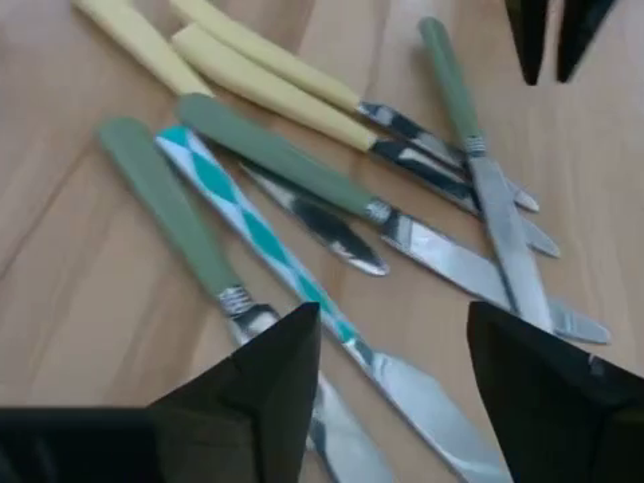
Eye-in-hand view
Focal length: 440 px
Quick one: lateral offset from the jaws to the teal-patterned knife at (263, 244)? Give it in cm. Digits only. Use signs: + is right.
-4.7
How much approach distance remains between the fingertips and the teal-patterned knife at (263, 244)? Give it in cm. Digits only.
6.6
